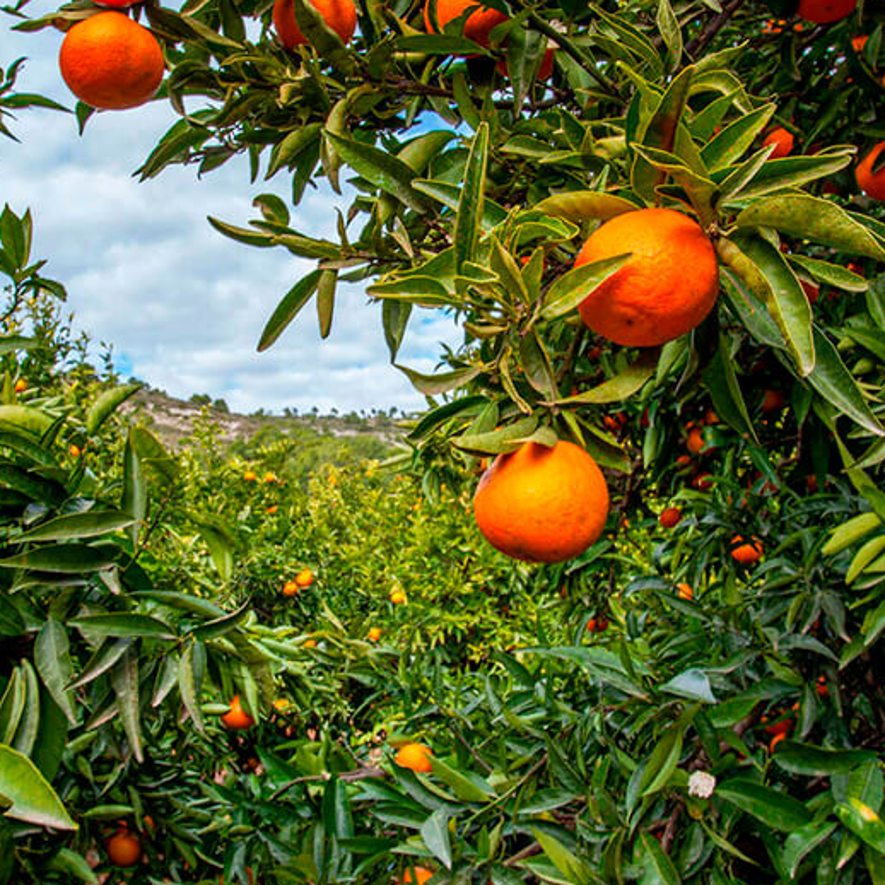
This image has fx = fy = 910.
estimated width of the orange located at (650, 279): 6.1 cm.
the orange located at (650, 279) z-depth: 37.5 cm.
